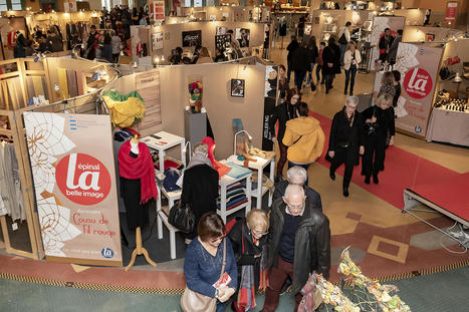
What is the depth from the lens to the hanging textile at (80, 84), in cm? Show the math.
Opposite edges: (79, 71), (80, 95)
Physical size across the view ≈ 35.6 cm
Size in the image = √((80 - 79)² + (95 - 71)²) = 24 px
Focal length ≈ 430 px
Depth = focal length × physical size / size in the image = 430 × 35.6 / 24 = 637.8 cm
